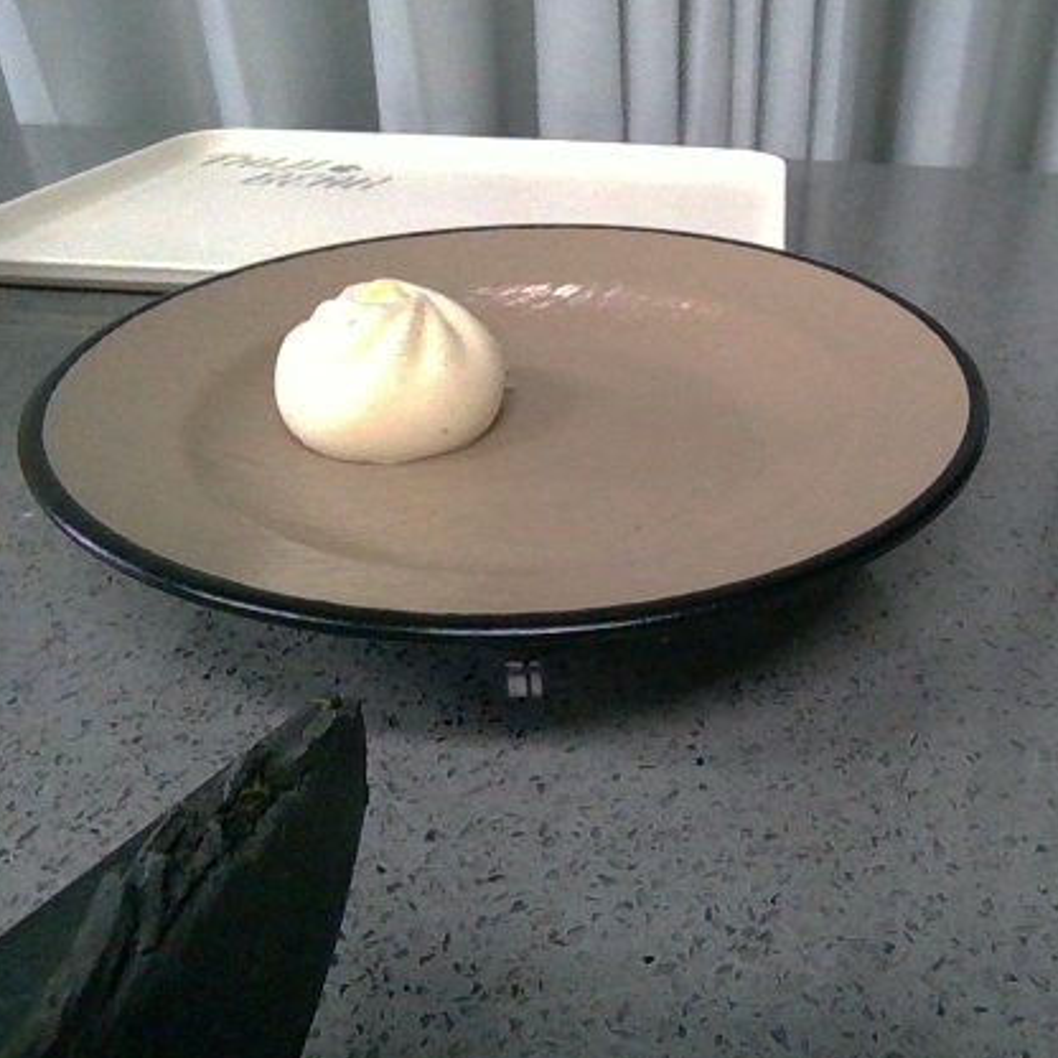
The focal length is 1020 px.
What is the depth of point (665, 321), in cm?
31.9
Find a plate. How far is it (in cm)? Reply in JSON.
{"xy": [736, 420], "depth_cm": 28.0}
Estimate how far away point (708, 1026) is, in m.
0.15
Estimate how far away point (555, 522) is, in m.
0.24
